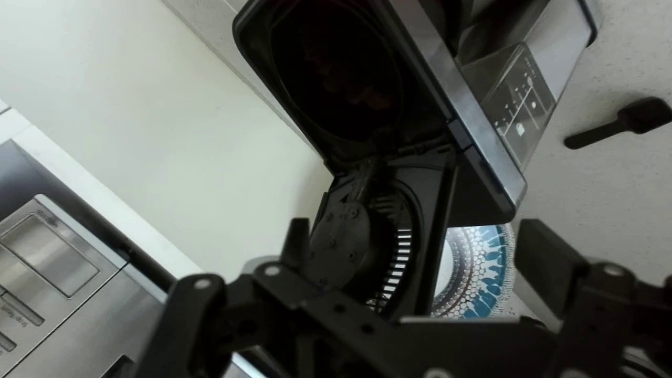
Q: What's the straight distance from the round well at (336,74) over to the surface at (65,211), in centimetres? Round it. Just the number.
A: 25
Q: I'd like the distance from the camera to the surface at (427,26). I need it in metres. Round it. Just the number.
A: 0.26
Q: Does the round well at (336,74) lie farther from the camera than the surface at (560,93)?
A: No.
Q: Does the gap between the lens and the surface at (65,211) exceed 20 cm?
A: Yes.
